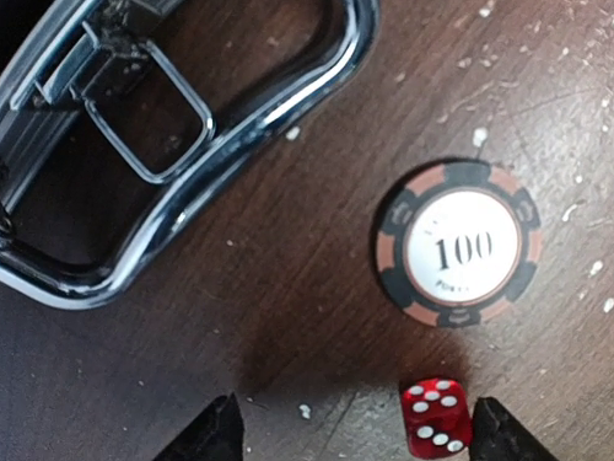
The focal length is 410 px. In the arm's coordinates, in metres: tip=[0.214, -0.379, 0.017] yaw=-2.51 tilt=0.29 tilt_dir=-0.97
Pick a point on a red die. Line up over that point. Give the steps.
Red die: pixel (439, 418)
Spot straight below the gripper: (355, 402)
Gap right in the picture ≈ 0.020 m
Gap up in the picture ≈ 0.003 m
Picture right, in the arm's axes = (cos(yaw), sin(yaw)) = (cos(-2.51), sin(-2.51)) = (-0.807, -0.590)
Picture up, in the arm's axes = (-sin(yaw), cos(yaw)) = (0.590, -0.807)
Move = gap right * picture right + gap up * picture up = 0.020 * (-0.807, -0.590) + 0.003 * (0.590, -0.807) = (-0.014, -0.014) m
Target = tip + move = (0.214, -0.379) + (-0.014, -0.014) = (0.200, -0.393) m
Length of the move = sqrt((-0.014)^2 + (-0.014)^2) = 0.01980 m
Lined up before moving (within 0.02 m)? 0.01980 < 0.02, so yes
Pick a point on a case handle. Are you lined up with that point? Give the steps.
Case handle: pixel (348, 44)
Spot straight below the gripper: (355, 402)
Gap right in the picture ≈ -0.002 m
Gap up in the picture ≈ 0.086 m
Picture right, in the arm's axes = (cos(yaw), sin(yaw)) = (cos(-2.51), sin(-2.51)) = (-0.807, -0.590)
Picture up, in the arm's axes = (-sin(yaw), cos(yaw)) = (0.590, -0.807)
Move = gap right * picture right + gap up * picture up = -0.002 * (-0.807, -0.590) + 0.086 * (0.590, -0.807) = (0.052, -0.068) m
Target = tip + move = (0.214, -0.379) + (0.052, -0.068) = (0.266, -0.447) m
Length of the move = sqrt(0.052^2 + (-0.068)^2) = 0.086 m
Lined up (within 0.02 m)? 0.086 >= 0.02, so no
